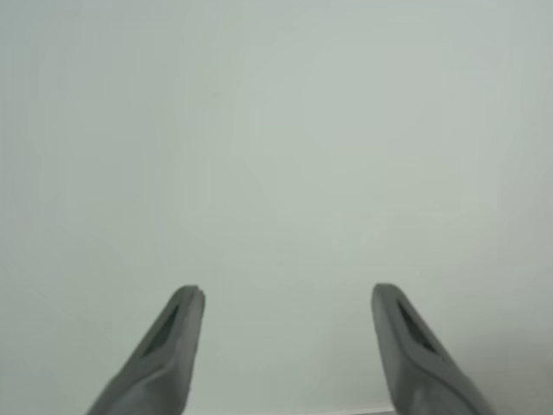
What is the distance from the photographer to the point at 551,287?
87.9cm

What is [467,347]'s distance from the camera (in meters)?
0.859

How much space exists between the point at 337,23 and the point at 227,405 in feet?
2.045

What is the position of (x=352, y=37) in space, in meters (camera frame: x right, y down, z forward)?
(0.102, -0.224, 0.587)

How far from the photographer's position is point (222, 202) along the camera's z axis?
59.6cm

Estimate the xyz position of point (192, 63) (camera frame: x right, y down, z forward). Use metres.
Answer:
(-0.101, -0.174, 0.535)

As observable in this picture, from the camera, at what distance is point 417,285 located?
29.74 inches

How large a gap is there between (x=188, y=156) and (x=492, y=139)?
1.636 ft

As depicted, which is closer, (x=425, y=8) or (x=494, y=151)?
(x=425, y=8)

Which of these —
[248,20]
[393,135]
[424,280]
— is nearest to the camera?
[248,20]

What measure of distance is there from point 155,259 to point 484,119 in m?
0.560

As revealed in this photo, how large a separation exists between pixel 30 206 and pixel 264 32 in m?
0.362

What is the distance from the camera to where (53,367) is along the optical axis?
582 mm

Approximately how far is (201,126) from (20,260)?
0.291m

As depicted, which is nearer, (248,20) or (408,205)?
(248,20)

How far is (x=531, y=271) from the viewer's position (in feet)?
2.763

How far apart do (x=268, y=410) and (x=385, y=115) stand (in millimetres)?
549

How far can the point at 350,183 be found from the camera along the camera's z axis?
653 millimetres

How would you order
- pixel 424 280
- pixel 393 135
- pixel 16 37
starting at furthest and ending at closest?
pixel 424 280, pixel 393 135, pixel 16 37

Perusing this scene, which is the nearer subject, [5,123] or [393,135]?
[5,123]

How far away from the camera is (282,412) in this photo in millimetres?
751

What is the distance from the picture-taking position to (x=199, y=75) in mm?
540

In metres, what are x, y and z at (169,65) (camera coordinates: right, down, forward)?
(-0.127, -0.168, 0.526)
